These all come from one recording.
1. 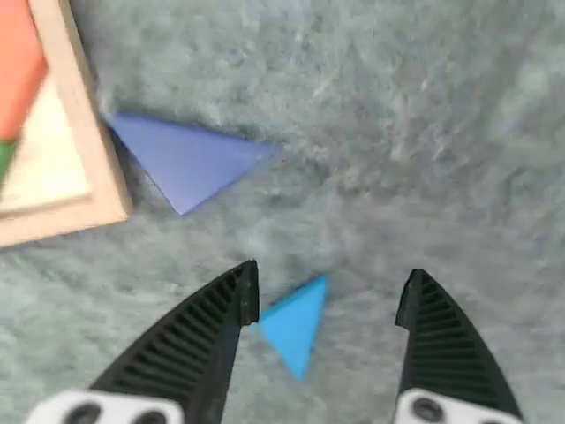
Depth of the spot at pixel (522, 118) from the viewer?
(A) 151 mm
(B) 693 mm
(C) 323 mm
(A)
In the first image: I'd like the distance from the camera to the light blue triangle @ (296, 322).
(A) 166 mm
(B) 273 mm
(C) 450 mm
(A)
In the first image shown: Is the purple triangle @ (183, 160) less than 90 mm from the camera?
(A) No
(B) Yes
(A)
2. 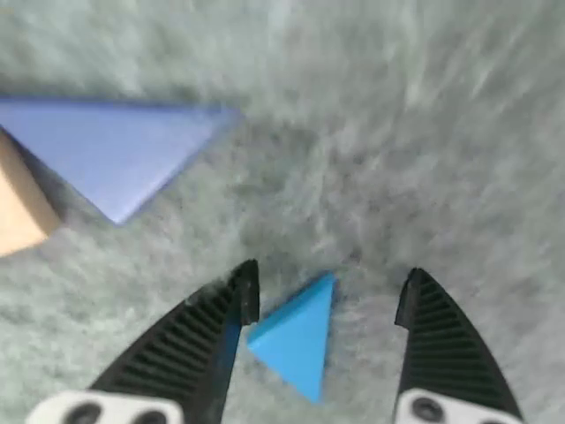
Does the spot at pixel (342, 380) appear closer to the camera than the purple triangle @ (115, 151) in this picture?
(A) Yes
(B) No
(B)
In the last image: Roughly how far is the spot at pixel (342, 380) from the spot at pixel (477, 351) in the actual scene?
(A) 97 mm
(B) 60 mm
(B)
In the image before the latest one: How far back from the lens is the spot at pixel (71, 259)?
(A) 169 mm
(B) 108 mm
(A)
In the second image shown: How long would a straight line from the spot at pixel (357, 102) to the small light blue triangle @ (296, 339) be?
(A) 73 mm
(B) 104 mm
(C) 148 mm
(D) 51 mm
(A)
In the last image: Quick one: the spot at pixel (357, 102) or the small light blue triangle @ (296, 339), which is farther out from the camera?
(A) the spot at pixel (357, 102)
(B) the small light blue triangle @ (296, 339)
(B)
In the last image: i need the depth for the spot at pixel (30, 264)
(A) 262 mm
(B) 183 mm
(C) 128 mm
(C)
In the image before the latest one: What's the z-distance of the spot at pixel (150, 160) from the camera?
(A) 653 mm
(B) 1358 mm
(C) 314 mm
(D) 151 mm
(D)
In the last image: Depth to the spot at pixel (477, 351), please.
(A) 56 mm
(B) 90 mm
(B)
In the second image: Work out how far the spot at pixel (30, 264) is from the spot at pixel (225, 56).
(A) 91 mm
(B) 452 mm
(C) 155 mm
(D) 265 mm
(A)
